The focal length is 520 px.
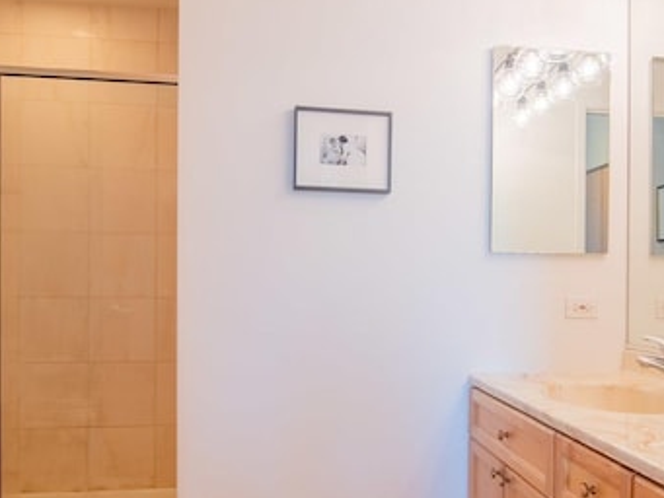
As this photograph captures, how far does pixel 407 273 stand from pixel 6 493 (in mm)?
1917

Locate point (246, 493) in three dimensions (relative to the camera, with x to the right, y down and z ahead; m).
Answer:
(-0.27, 0.78, 1.63)

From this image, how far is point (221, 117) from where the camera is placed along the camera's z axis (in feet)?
5.50

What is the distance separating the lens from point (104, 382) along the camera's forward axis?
8.69ft

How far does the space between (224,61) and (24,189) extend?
1.40 meters

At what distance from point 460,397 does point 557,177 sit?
0.83 metres

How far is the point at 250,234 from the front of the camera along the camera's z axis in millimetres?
1672

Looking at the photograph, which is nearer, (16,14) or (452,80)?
(452,80)

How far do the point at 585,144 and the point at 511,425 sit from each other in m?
1.01

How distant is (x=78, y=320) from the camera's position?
8.64ft

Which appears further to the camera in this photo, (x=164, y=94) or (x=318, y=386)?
(x=164, y=94)

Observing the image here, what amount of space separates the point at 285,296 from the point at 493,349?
73cm

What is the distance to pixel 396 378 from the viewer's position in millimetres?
1686

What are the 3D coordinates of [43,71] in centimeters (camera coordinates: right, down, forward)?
(-118, -73, 228)

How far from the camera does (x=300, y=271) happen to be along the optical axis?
1.68m

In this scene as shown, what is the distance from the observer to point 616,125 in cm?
180

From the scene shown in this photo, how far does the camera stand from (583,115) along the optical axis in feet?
5.82

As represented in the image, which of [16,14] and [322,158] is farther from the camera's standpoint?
[16,14]

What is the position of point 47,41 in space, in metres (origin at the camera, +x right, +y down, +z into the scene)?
(-1.44, -1.05, 2.82)

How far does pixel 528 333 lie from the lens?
5.66 ft

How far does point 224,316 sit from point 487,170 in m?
1.00
